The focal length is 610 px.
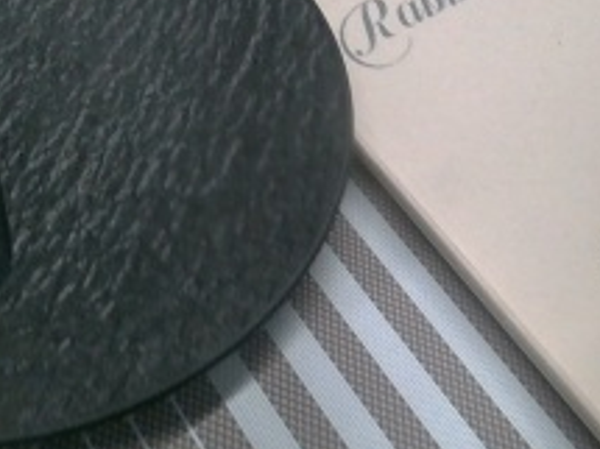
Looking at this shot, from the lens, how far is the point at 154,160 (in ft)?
0.628

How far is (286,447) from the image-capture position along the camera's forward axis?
0.569ft

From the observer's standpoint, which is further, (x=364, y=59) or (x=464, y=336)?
(x=364, y=59)

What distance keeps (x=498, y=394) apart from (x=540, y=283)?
0.041 metres

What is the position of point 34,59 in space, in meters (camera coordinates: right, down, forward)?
(-0.093, -0.058, 0.205)

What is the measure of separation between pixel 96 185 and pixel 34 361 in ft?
0.187

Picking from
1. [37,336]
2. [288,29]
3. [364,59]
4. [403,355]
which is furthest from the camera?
[364,59]

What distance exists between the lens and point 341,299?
19.5cm

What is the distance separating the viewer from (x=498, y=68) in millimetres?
242

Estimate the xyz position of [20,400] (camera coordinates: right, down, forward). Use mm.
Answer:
(-70, 44, 149)

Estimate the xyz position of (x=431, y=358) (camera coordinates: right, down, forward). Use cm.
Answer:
(4.0, 4.1, 19.1)

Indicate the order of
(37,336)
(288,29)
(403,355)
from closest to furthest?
(37,336) → (403,355) → (288,29)

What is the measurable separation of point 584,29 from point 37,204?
226 mm

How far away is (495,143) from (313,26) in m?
0.079

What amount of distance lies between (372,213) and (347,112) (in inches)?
1.43

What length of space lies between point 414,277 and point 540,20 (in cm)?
13.2

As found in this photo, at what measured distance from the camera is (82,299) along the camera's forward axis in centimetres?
16.7

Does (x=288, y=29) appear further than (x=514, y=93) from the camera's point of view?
No

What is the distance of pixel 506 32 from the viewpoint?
0.251 m

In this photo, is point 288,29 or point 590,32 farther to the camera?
point 590,32

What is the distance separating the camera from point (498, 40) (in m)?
0.248

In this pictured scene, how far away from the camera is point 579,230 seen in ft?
0.705

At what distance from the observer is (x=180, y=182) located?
0.615ft
